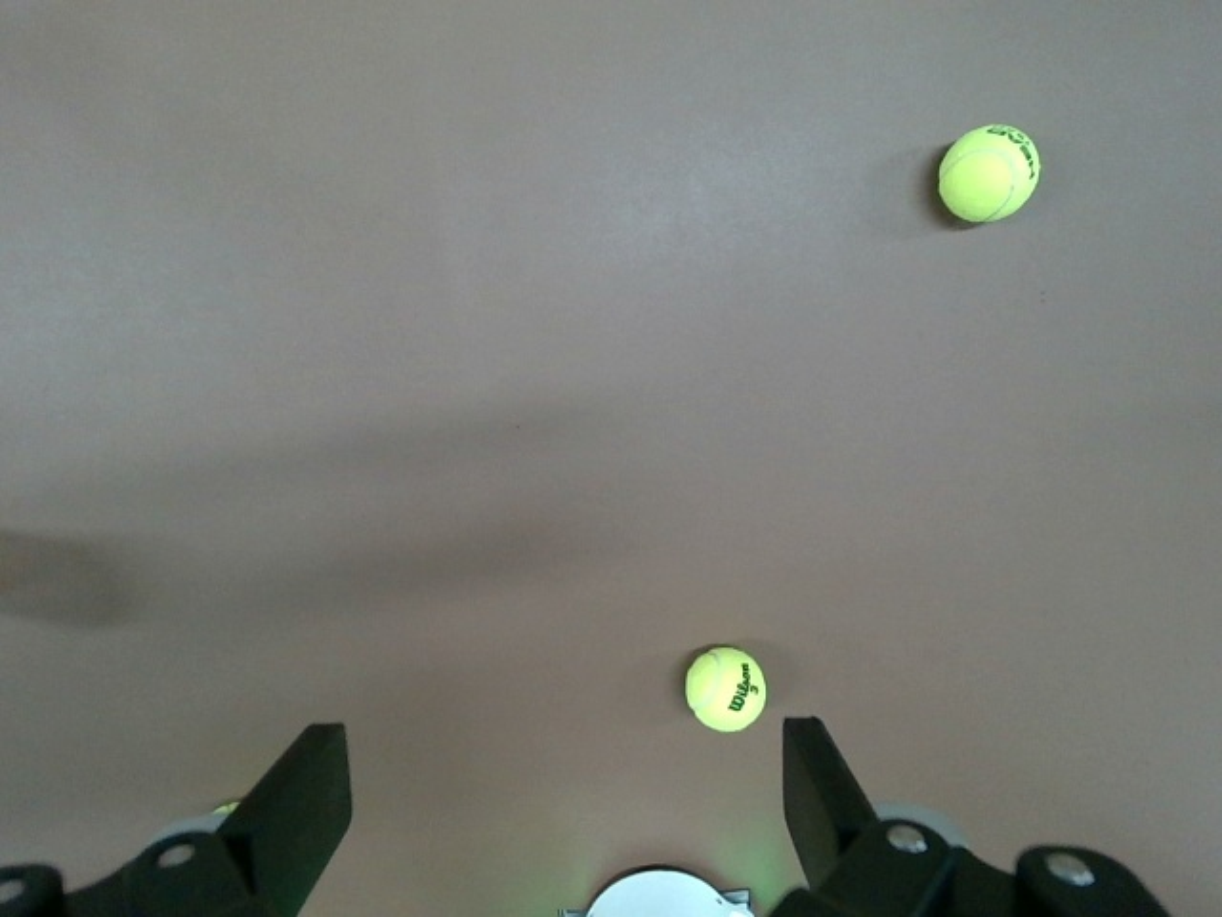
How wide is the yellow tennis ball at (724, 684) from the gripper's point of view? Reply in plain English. roughly 6.6 centimeters
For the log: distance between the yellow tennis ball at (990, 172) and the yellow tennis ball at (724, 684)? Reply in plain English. approx 44.0 centimeters
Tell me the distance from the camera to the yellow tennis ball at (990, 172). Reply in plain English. Around 52.3 centimeters.
